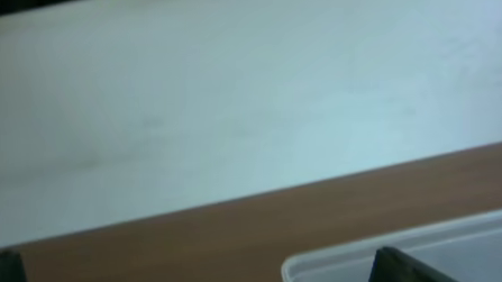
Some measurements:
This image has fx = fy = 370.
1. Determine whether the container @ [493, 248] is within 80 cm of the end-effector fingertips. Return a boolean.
true
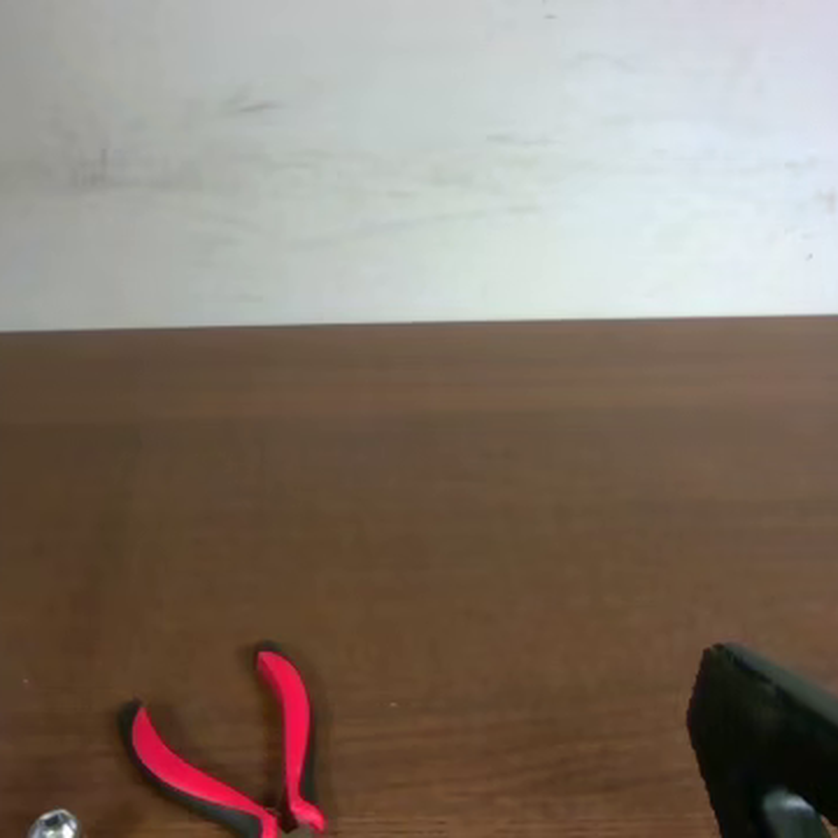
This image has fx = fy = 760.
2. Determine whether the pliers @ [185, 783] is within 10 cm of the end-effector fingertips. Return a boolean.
false
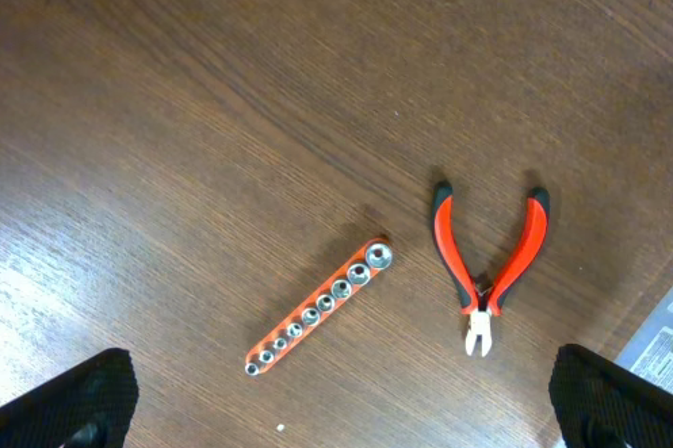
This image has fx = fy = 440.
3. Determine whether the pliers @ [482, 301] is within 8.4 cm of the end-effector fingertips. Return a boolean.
false
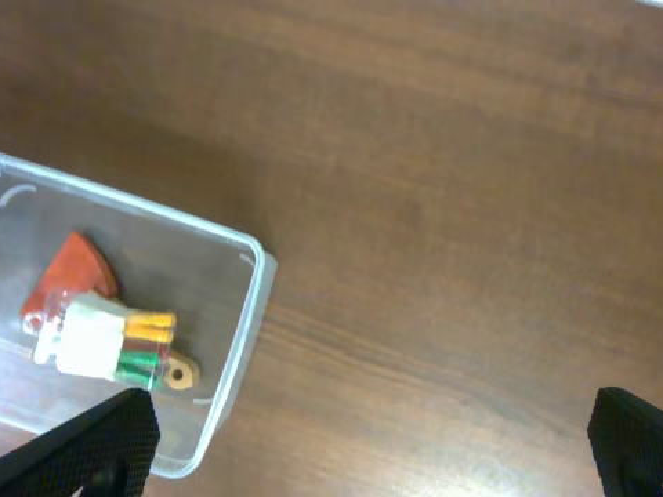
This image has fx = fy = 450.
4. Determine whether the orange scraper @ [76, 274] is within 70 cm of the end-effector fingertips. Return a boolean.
true
